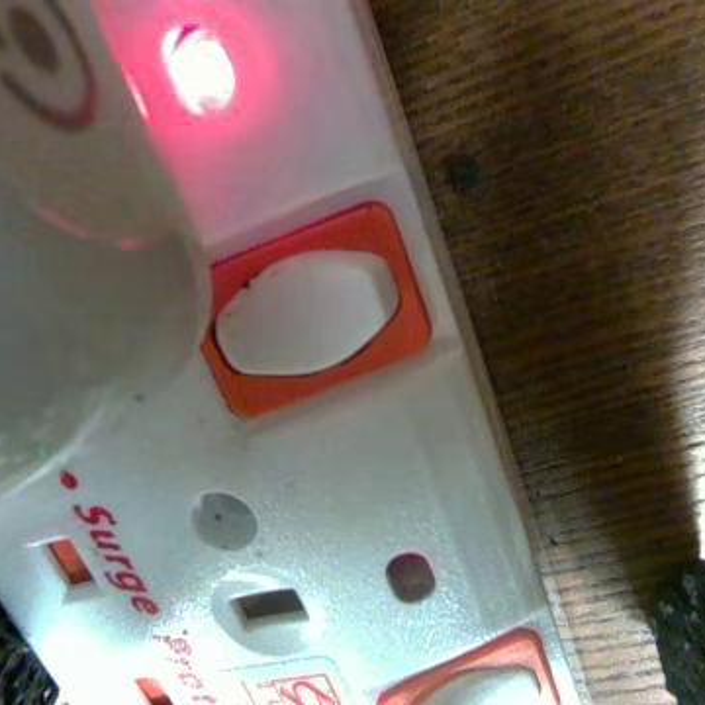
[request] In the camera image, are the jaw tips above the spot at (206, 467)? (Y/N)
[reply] N
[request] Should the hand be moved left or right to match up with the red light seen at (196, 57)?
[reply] Left
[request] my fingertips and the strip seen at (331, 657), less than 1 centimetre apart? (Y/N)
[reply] N
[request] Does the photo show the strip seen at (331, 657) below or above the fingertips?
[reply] Below
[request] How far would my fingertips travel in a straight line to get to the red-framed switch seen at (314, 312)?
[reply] Around 5.2 centimetres
